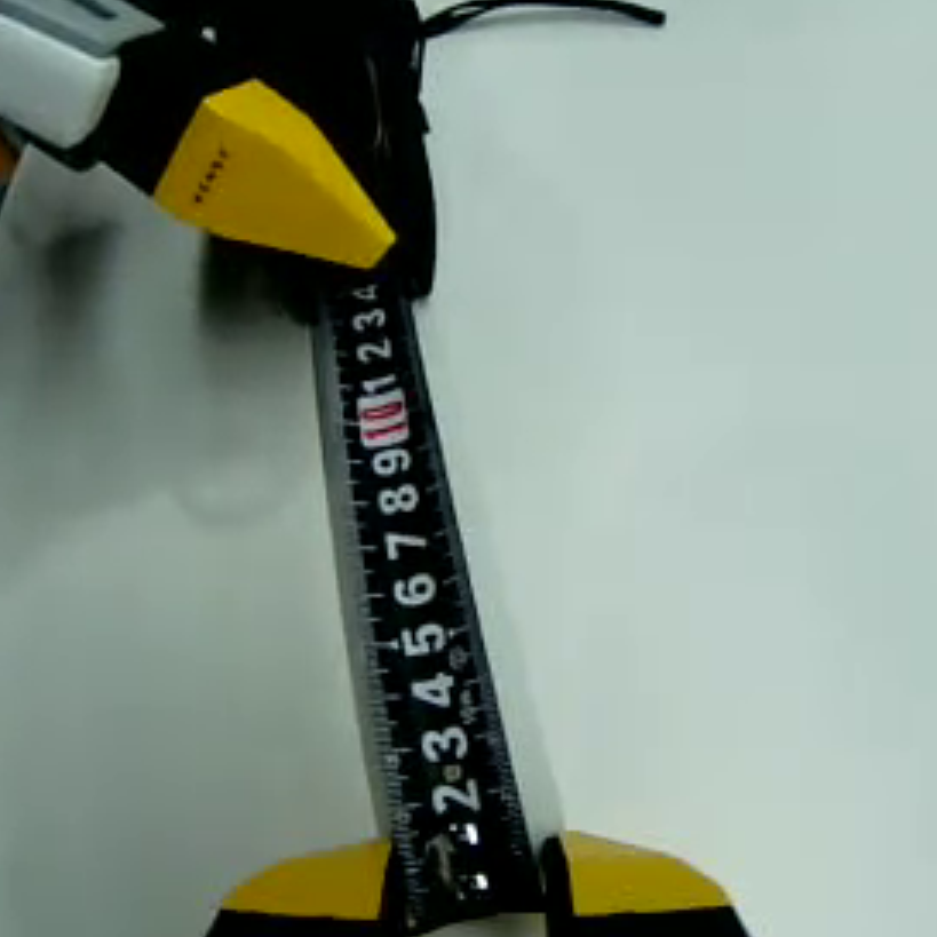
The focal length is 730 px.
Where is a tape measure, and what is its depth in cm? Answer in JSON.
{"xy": [437, 739], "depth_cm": 12.2}
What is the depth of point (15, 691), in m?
0.14
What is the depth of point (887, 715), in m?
0.13
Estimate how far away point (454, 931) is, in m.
0.12
